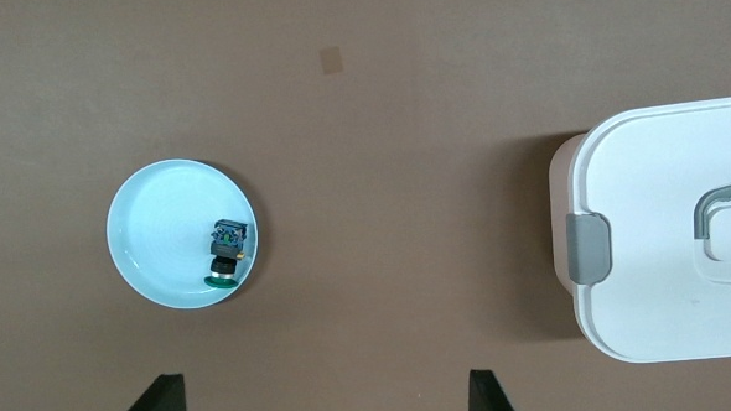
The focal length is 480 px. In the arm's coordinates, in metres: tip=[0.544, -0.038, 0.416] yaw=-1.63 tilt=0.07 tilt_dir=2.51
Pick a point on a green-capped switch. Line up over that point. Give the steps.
Green-capped switch: pixel (224, 253)
Spot straight below the gripper: (365, 199)
Error right in the picture ≈ -0.166 m
Error up in the picture ≈ -0.056 m
Picture right, in the arm's axes = (cos(yaw), sin(yaw)) = (cos(-1.63), sin(-1.63)) = (-0.059, -0.998)
Picture up, in the arm's axes = (-sin(yaw), cos(yaw)) = (0.998, -0.059)
Move = error right × picture right + error up × picture up = -0.166 × (-0.059, -0.998) + (-0.056) × (0.998, -0.059) = (-0.046, 0.169) m
Goal = tip + move = (0.544, -0.038) + (-0.046, 0.169) = (0.498, 0.131) m
Distance to move = √((-0.046)² + 0.169²) = 0.175 m
Already lined up (within 0.02 m)? 0.175 ≥ 0.02, so no
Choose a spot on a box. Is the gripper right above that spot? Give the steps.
Box: pixel (667, 232)
Spot straight below the gripper: (365, 199)
Error right in the picture ≈ 0.275 m
Error up in the picture ≈ -0.013 m
Picture right, in the arm's axes = (cos(yaw), sin(yaw)) = (cos(-1.63), sin(-1.63)) = (-0.059, -0.998)
Picture up, in the arm's axes = (-sin(yaw), cos(yaw)) = (0.998, -0.059)
Move = error right × picture right + error up × picture up = 0.275 × (-0.059, -0.998) + (-0.013) × (0.998, -0.059) = (-0.029, -0.274) m
Goal = tip + move = (0.544, -0.038) + (-0.029, -0.274) = (0.515, -0.312) m
Distance to move = √((-0.029)² + (-0.274)²) = 0.276 m
Lined up (within 0.02 m)? 0.276 ≥ 0.02, so no
